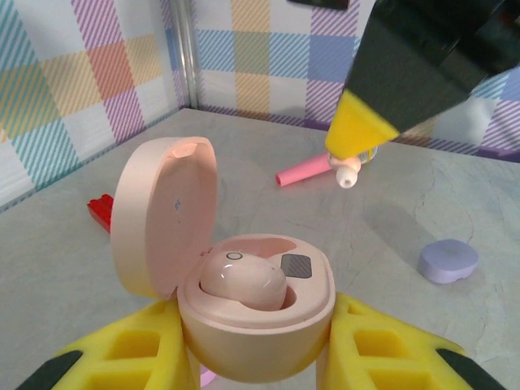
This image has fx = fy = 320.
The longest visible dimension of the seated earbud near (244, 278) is 21 mm.
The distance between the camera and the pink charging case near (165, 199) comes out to 80 mm.
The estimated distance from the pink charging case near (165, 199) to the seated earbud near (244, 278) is 28 mm.
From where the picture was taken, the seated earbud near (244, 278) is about 72 mm away.
